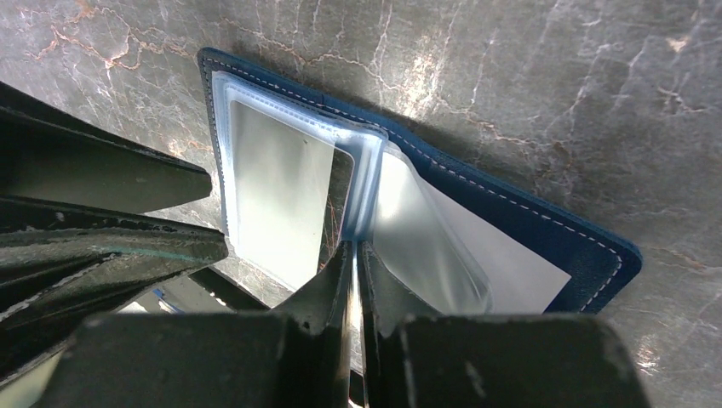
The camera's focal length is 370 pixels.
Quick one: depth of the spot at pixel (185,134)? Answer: ~0.188 meters
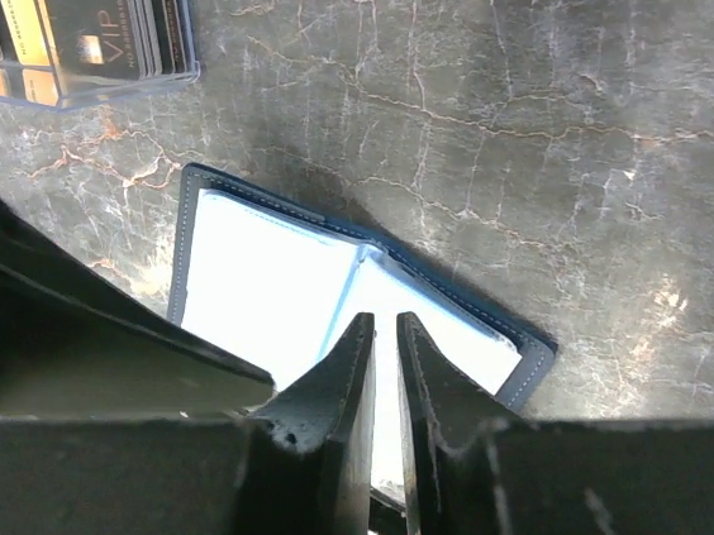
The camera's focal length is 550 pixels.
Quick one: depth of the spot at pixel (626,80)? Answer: ~0.148 meters
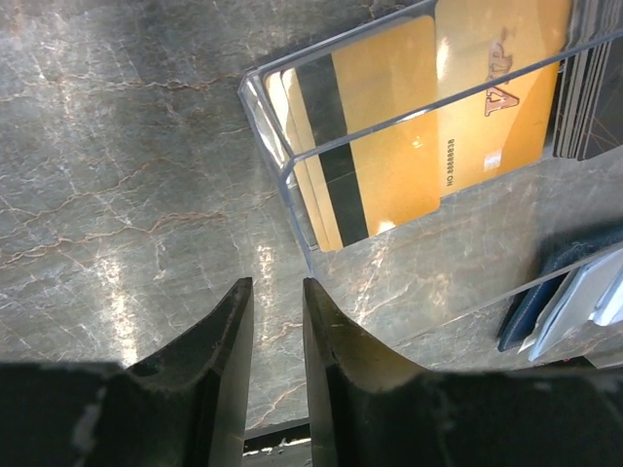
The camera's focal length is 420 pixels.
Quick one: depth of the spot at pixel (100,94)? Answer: ~0.131 meters
